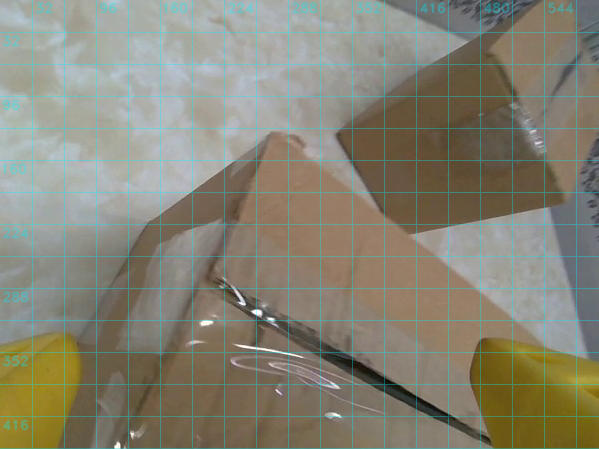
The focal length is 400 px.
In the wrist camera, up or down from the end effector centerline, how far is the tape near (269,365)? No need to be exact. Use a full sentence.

Relative to where the jaws point in the wrist view, the tape near (269,365) is 3 centimeters down.

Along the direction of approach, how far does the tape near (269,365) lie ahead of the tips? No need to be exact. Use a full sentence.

Along the tool axis, the tape near (269,365) sits beyond the tool tip by 3 centimeters.

